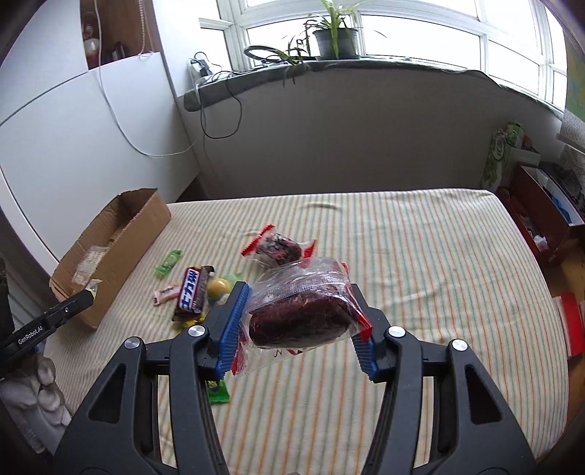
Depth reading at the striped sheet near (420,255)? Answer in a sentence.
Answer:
In this image, the depth of the striped sheet near (420,255) is roughly 23.4 cm.
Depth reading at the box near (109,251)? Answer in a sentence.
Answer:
In this image, the depth of the box near (109,251) is roughly 24.1 cm.
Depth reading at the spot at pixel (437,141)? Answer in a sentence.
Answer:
In this image, the depth of the spot at pixel (437,141) is roughly 58.3 cm.
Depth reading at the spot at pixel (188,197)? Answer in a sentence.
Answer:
In this image, the depth of the spot at pixel (188,197) is roughly 83.4 cm.
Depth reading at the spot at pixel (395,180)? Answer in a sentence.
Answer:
In this image, the depth of the spot at pixel (395,180) is roughly 70.8 cm.
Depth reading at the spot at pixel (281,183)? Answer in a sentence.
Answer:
In this image, the depth of the spot at pixel (281,183) is roughly 79.1 cm.
